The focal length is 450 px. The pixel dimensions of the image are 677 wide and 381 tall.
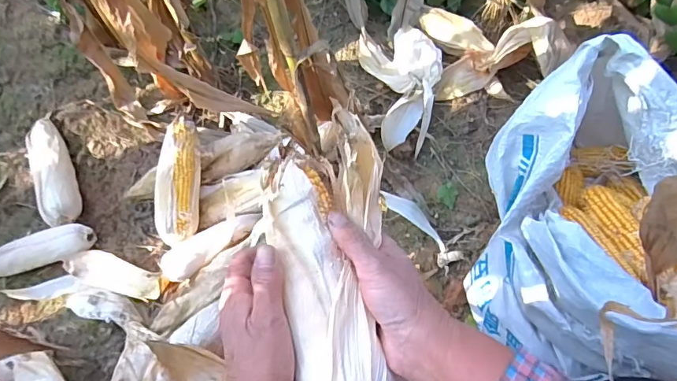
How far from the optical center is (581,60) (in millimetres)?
572

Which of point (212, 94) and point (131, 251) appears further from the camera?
point (131, 251)

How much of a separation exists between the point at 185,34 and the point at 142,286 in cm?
46.9

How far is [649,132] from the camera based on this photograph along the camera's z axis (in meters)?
0.58

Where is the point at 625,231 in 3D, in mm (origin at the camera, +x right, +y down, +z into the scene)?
(390, 56, 583)

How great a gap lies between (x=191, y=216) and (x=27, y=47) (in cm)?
71.8

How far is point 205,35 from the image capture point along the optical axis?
3.621 ft

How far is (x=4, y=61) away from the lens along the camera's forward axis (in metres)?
1.14

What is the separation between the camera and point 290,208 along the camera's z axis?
1.115 feet

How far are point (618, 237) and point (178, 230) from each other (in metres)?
0.68

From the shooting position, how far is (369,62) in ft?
3.23

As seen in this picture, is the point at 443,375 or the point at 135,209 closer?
the point at 443,375

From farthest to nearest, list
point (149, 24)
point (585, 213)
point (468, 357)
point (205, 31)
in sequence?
1. point (205, 31)
2. point (149, 24)
3. point (585, 213)
4. point (468, 357)

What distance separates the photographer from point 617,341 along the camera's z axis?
1.698 ft

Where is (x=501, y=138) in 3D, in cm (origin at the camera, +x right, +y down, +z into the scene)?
(24.2, -7.6, 64.2)

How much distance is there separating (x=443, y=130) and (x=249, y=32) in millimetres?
444

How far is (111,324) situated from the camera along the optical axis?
0.84 m

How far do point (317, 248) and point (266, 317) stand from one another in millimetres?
59

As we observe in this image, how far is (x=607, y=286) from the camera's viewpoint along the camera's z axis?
0.52 m

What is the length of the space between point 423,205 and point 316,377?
1.787ft

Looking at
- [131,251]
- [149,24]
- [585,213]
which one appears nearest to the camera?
[585,213]

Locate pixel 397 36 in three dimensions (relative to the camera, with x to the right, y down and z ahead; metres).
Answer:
(0.133, -0.345, 0.982)
